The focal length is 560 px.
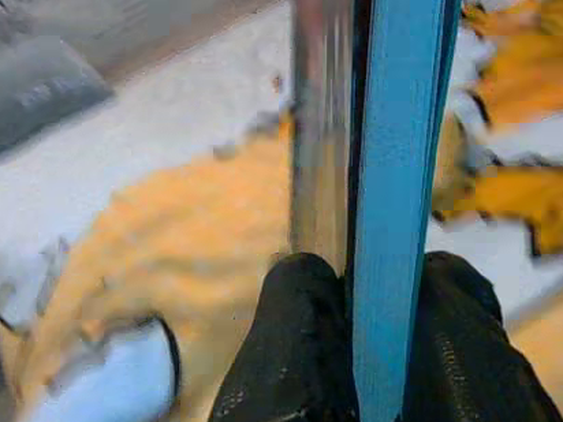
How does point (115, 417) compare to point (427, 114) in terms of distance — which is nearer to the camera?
point (427, 114)

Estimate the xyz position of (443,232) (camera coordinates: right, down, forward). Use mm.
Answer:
(103, 14, 347)

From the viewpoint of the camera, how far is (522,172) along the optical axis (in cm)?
36.5

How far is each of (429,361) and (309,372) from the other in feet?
0.048

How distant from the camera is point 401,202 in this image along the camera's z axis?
69 mm

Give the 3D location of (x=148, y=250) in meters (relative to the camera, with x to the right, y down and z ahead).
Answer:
(-0.094, 0.028, 0.401)

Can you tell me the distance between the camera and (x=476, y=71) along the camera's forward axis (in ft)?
1.754

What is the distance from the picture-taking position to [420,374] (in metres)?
0.066

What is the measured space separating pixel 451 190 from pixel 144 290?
0.219m

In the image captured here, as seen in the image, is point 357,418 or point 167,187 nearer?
point 357,418

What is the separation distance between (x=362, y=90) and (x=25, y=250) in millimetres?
753

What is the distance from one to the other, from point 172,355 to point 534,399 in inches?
12.01

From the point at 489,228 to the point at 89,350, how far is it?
259 millimetres

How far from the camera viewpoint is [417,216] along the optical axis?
0.227 ft

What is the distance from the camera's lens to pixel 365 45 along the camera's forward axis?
67mm

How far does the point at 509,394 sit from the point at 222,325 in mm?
292

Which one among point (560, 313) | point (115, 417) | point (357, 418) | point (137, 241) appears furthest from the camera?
point (137, 241)

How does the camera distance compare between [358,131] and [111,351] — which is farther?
[111,351]

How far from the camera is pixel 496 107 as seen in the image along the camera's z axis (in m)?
0.463

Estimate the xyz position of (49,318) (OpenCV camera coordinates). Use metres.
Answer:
(-0.176, 0.083, 0.435)

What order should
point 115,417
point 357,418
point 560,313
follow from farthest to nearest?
point 115,417
point 560,313
point 357,418

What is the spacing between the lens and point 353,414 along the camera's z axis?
0.062 m

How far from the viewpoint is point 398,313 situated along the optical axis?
0.229 ft
